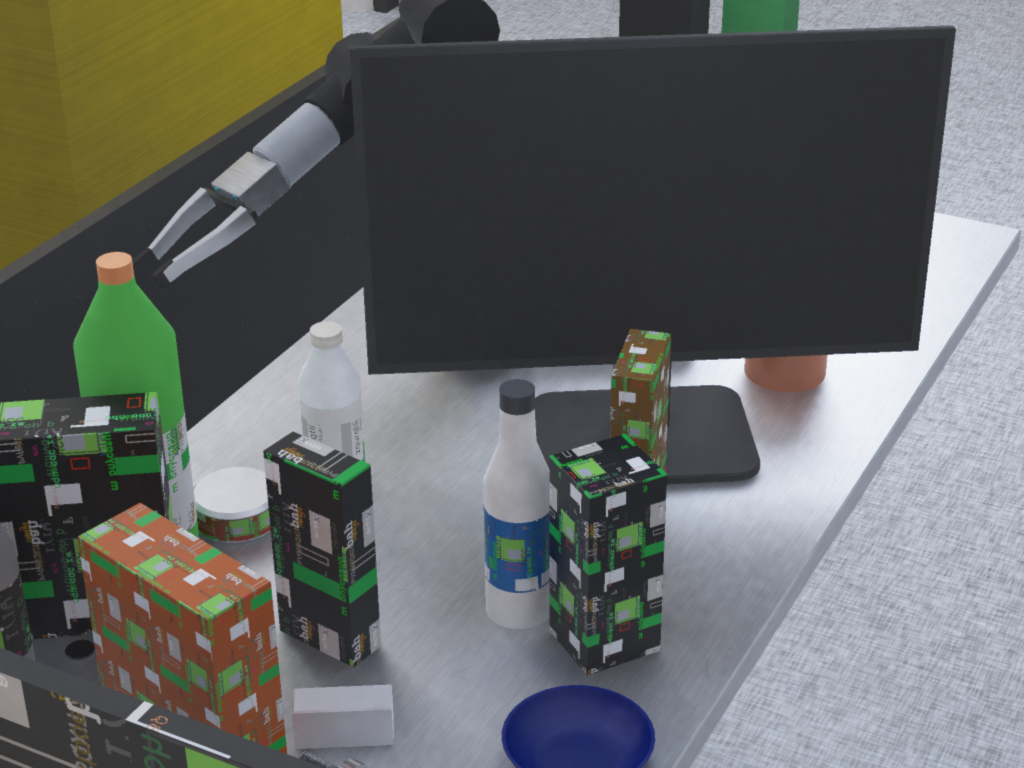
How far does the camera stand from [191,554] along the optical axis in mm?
1440

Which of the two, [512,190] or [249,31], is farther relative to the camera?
[249,31]

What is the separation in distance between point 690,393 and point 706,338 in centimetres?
13.0

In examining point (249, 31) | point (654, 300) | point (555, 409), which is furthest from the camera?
point (249, 31)

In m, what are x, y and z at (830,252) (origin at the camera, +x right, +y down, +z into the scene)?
(0.307, -0.127, 1.848)

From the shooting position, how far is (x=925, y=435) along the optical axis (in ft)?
10.116

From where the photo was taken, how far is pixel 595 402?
1.993 meters

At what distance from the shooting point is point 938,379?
3230 mm

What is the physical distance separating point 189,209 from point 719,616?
0.712m

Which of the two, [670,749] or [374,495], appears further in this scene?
[374,495]

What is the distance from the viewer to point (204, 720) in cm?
143.9

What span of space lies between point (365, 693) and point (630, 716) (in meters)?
0.217

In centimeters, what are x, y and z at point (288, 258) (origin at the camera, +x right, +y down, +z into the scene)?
(-28.9, -16.2, 247.2)

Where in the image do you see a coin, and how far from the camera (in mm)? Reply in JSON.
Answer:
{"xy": [80, 649], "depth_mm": 1670}

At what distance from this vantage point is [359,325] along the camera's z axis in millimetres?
2156

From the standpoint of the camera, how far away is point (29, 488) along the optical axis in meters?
1.604

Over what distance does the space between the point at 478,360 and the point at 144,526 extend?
50.1 centimetres

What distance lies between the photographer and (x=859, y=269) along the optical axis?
186.0cm

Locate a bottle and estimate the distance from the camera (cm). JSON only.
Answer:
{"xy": [331, 393], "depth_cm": 180.0}
